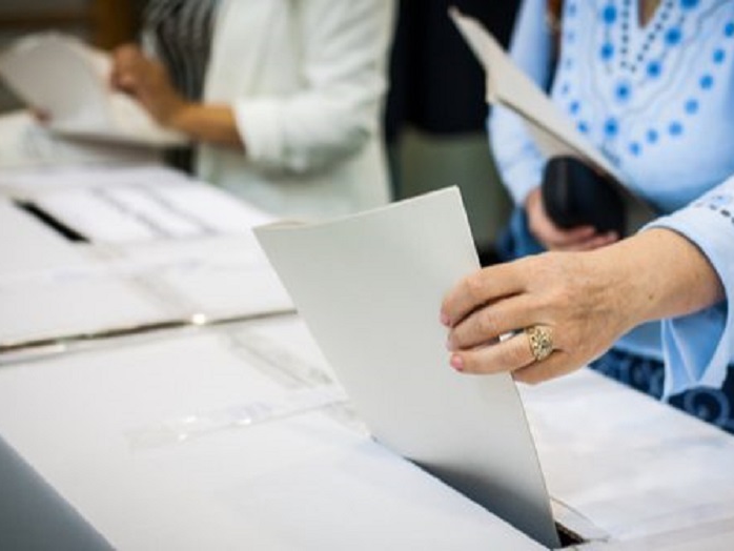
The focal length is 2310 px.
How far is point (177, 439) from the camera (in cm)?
207.7
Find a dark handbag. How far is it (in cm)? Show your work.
Pixel: (582, 197)
Edges: (543, 171), (626, 225)
Apparent size = sqrt((626 - 543)**2 + (225 - 171)**2) = 99 px
Real size ~ 10.3 cm
Depth = focal length * real size / apparent size = 2310 * 10.3 / 99 = 240.3 cm
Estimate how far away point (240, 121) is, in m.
3.20
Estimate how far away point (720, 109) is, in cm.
231.2
